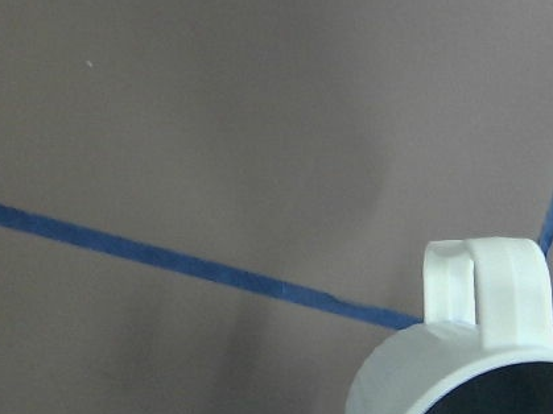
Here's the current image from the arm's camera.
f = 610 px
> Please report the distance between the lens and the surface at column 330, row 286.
12.7 inches, roughly.
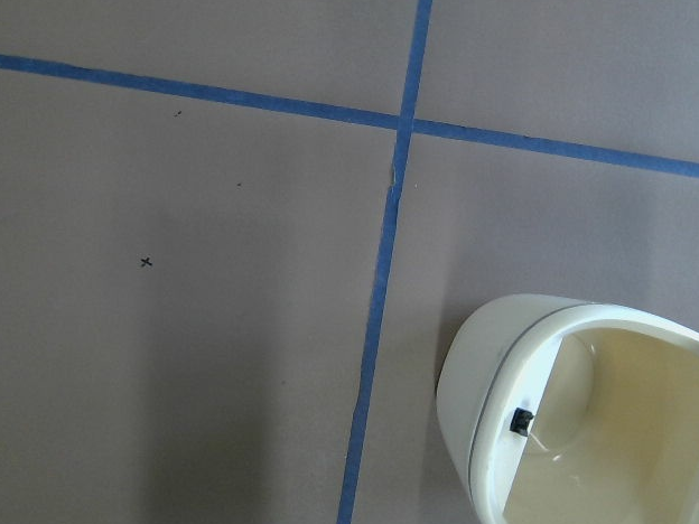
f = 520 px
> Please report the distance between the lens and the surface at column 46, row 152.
14.3 inches, roughly.
